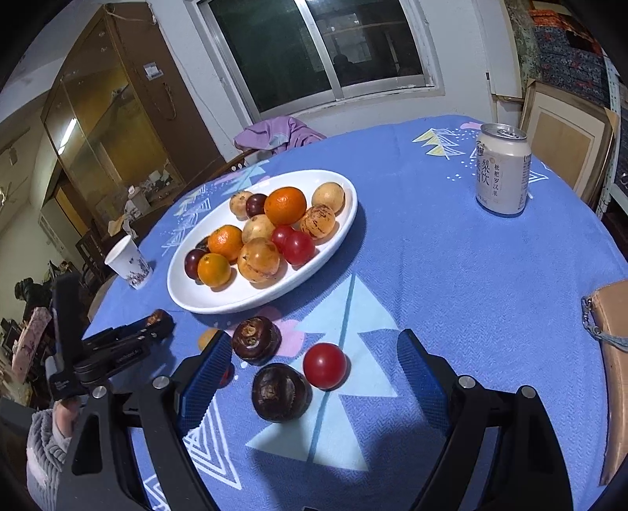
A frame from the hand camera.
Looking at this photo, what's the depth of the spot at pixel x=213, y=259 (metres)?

About 0.240 metres

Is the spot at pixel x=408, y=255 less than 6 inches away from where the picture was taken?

Nope

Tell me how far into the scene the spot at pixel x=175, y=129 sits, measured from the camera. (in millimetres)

About 976 millimetres

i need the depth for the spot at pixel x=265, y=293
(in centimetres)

About 18.6 centimetres

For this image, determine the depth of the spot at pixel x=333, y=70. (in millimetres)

About 1001 millimetres

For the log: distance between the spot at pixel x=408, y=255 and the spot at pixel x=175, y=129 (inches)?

About 53.0 inches

